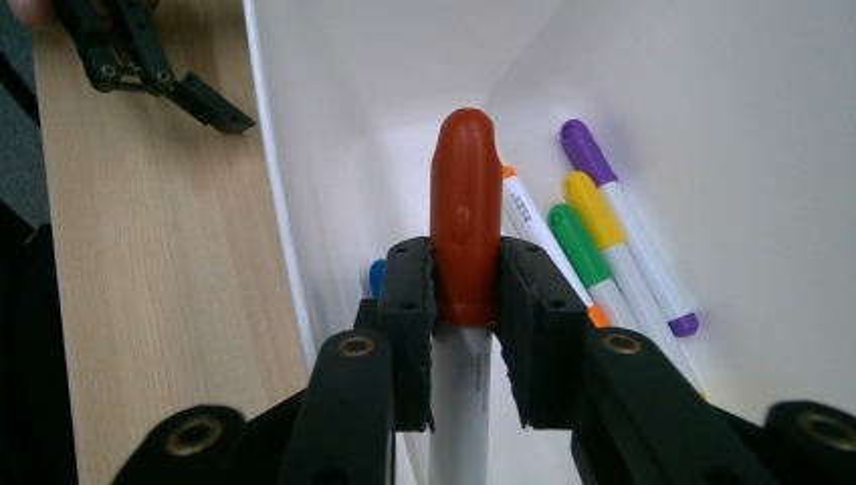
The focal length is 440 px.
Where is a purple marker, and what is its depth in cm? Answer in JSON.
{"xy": [584, 152], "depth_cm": 24.5}
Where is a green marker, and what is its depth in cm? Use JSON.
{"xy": [586, 259], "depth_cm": 22.1}
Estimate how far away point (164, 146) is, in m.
0.245
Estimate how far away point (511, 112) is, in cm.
26.1
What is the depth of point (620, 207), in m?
0.234
